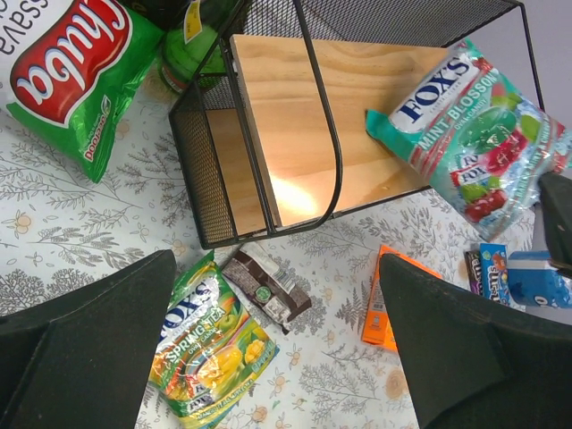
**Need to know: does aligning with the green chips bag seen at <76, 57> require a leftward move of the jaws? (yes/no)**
Yes

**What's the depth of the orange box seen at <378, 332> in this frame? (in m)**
0.490 metres

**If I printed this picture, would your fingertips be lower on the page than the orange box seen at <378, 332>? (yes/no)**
No

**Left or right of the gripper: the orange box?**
Right

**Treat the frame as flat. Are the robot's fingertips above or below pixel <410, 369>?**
Above

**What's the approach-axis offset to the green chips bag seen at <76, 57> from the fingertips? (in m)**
0.200 metres

